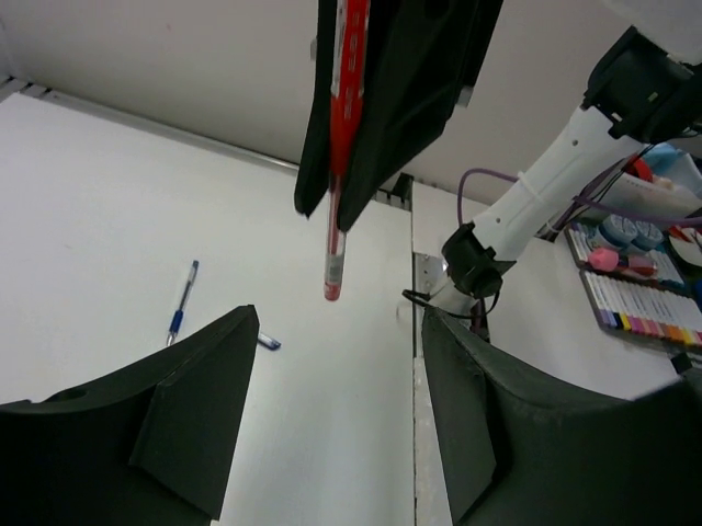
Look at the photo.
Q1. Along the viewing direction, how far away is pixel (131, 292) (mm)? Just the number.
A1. 539

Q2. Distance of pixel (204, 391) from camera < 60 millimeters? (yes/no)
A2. No.

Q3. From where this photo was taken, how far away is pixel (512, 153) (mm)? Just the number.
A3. 820

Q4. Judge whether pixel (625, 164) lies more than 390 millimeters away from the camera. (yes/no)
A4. Yes.

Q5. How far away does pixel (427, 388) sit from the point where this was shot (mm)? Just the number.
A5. 584

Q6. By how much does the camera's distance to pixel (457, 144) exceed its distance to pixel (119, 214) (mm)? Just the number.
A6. 206

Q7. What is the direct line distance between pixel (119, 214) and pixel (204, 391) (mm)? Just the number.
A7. 599

